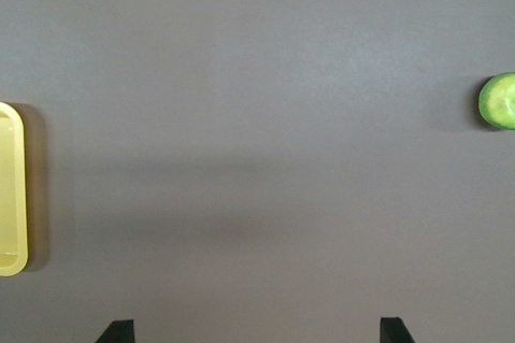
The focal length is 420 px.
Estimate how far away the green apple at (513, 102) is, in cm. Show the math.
Actual size ≈ 7.3 cm
Endpoints: (513, 72), (513, 128)
Apparent size = 128 − 72 = 56 px
Depth = focal length × actual size ÷ apparent size = 420 × 7.3 ÷ 56 = 54.8 cm
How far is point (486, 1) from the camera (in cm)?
57.3
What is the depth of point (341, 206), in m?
0.63
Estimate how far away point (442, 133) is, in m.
0.60
